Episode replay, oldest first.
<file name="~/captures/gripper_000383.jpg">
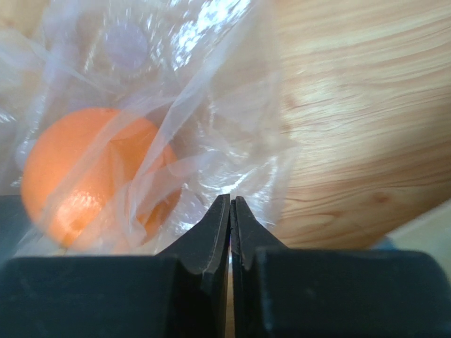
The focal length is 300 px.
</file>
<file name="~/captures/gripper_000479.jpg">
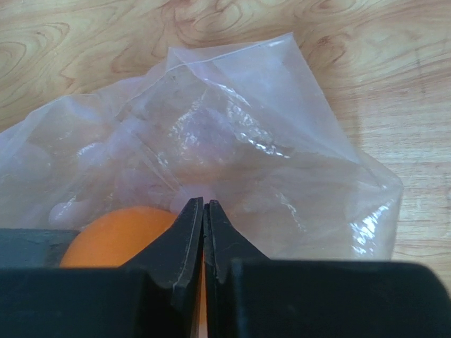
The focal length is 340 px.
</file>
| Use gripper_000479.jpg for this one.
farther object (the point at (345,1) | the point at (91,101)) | point at (91,101) |
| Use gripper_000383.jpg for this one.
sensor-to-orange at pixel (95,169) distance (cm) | 15.2 |
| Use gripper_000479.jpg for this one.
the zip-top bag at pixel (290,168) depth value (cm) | 16.3 |
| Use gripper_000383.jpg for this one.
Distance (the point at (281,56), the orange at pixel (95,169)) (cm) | 11.4 |
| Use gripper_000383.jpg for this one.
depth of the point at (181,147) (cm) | 18.5 |
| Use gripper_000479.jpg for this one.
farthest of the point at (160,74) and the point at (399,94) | point at (160,74) |
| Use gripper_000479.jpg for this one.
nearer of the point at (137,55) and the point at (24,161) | point at (137,55) |
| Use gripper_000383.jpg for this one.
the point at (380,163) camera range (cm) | 17.8 |
